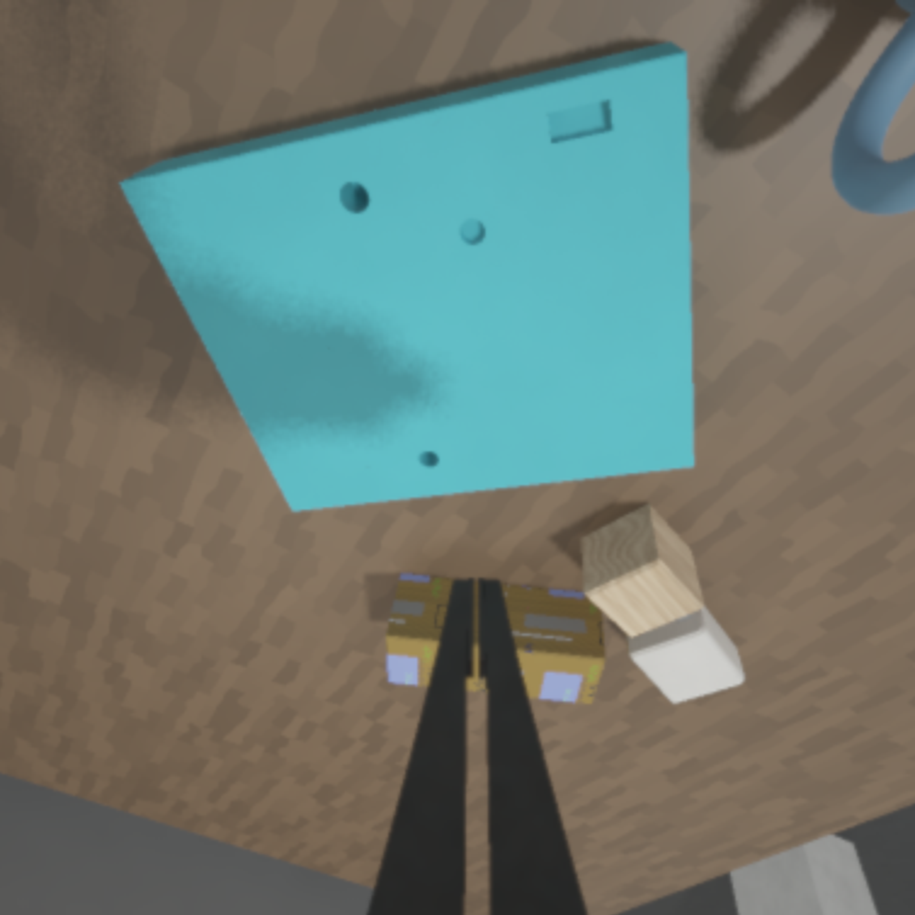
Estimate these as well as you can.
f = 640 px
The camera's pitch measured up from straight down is 38 degrees.
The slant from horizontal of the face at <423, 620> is 90 degrees.
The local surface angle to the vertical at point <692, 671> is 90 degrees.
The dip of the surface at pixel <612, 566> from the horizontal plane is 89 degrees.
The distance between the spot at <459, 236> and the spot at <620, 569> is 13.3 cm.
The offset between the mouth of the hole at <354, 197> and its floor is 1.4 cm.
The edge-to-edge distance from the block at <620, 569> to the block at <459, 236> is 3.4 cm.
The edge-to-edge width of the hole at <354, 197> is 0.8 cm.
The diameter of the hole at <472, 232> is 0.7 cm.
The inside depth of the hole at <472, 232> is 0.4 cm.
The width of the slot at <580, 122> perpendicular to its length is 0.7 cm.
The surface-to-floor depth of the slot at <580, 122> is 0.4 cm.
